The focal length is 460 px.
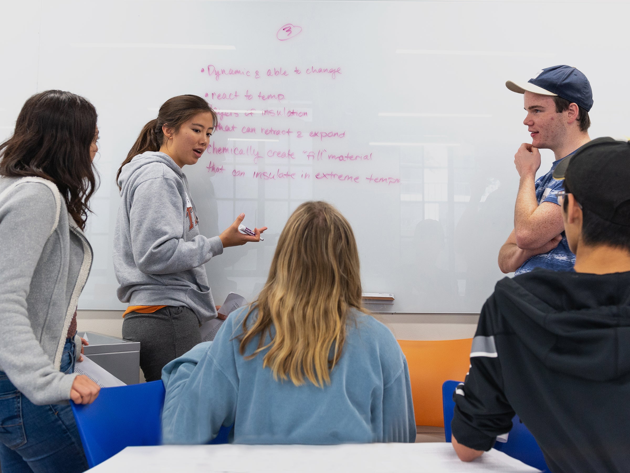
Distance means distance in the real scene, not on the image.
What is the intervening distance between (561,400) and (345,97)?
1.79 meters

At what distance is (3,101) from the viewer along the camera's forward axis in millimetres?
2279

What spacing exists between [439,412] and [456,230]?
0.91 meters

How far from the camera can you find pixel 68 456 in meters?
1.16

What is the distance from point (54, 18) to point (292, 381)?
7.45 ft

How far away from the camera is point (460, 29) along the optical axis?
2.25 meters

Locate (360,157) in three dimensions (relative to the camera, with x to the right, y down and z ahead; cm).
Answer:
(22, -39, 224)

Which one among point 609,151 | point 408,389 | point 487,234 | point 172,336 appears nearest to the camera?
point 609,151

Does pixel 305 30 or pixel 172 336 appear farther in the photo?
pixel 305 30

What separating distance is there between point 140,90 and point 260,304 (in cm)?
167

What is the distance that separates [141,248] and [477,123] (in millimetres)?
1658

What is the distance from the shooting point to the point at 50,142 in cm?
117

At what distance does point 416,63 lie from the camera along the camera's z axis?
2.25 metres

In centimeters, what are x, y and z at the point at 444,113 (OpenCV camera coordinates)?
(64, -61, 225)

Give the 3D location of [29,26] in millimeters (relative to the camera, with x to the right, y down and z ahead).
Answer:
(-1424, -1047, 2275)

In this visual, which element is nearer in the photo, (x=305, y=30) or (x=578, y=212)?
(x=578, y=212)

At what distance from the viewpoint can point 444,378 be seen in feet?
5.63

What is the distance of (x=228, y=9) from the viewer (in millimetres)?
2270

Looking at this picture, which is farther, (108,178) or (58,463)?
(108,178)

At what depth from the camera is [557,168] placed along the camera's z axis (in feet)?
3.29

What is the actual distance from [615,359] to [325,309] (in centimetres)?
57

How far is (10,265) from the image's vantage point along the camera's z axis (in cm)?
101

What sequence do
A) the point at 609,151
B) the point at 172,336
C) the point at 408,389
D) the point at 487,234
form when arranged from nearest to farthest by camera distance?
1. the point at 609,151
2. the point at 408,389
3. the point at 172,336
4. the point at 487,234
